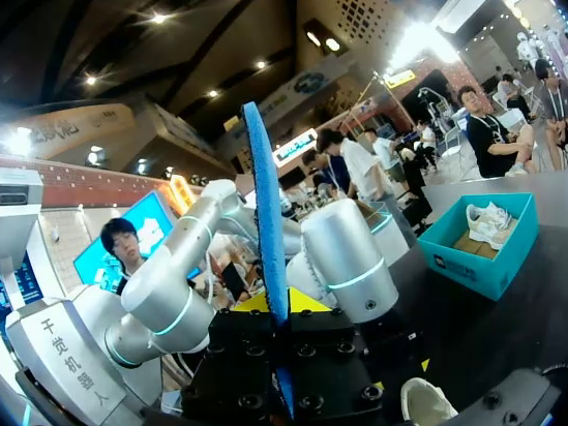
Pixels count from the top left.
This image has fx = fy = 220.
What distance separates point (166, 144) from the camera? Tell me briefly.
405 cm or so.
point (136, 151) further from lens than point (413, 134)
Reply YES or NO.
NO
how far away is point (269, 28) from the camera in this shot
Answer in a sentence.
It's 404 cm away.
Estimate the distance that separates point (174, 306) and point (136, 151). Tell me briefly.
Close to 442 cm.
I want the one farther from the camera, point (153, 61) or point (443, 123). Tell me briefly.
point (443, 123)
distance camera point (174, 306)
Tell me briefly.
Roughly 31 cm.
